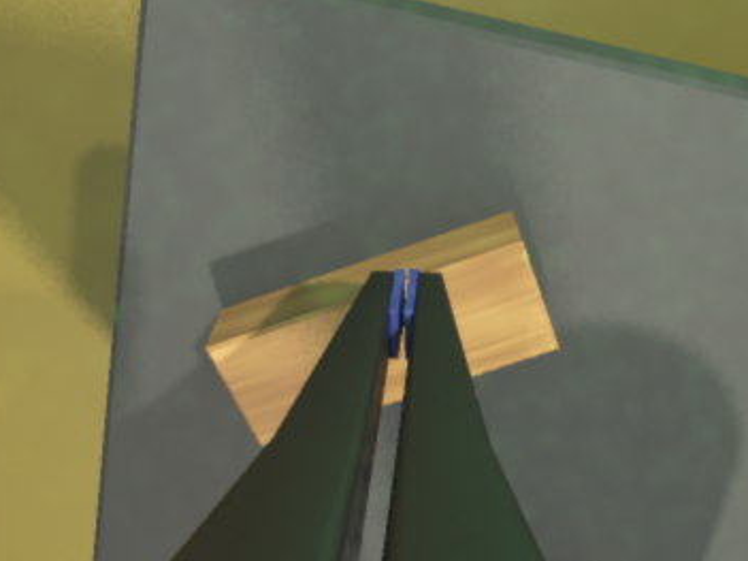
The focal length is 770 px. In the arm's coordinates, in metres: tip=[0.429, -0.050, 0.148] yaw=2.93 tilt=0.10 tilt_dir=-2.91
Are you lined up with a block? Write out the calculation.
Block: at (310, 310)
Going straight down, the gripper lands at: (404, 185)
Gap right in the image: about -0.022 m
Gap up in the image: about -0.024 m
Image right, in the arm's axes = (cos(yaw), sin(yaw)) = (cos(2.93), sin(2.93)) = (-0.978, 0.210)
Image up, in the arm's axes = (-sin(yaw), cos(yaw)) = (-0.210, -0.978)
Move = gap right * image right + gap up * image up = -0.022 * (-0.978, 0.210) + (-0.024) * (-0.210, -0.978) = (0.027, 0.019) m
Goal = tip + move = (0.429, -0.050) + (0.027, 0.019) = (0.456, -0.031) m
Distance to move = sqrt(0.027^2 + 0.019^2) = 0.033 m
Lined up (within 0.02 m)? 0.033 >= 0.02, so no
